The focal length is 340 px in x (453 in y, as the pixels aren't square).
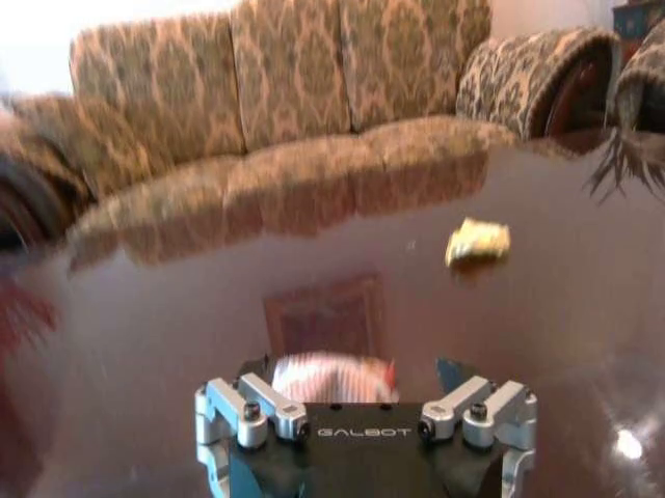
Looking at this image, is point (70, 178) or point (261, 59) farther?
point (261, 59)

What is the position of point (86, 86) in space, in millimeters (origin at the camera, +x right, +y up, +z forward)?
(-1120, 565, 1506)

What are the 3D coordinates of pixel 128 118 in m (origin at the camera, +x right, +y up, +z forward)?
(-0.949, 0.464, 1.534)

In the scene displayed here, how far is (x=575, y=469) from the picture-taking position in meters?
0.186

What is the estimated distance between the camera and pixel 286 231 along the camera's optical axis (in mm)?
579

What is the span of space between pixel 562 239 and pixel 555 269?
0.071m

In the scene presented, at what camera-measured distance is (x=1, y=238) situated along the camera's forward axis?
114.4cm

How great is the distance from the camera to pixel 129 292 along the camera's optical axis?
475 mm

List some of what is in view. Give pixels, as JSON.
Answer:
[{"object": "crumpled wrapper", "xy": [329, 376]}]

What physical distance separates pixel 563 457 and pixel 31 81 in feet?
8.020

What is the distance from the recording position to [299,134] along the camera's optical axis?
5.251 ft

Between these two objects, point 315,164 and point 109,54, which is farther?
point 109,54

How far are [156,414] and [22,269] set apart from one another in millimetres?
597

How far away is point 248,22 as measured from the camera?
1.561m

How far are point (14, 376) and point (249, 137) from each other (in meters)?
1.346

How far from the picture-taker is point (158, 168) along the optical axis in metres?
1.437

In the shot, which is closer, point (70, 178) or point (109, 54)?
point (70, 178)

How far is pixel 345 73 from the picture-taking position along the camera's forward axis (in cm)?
160.8
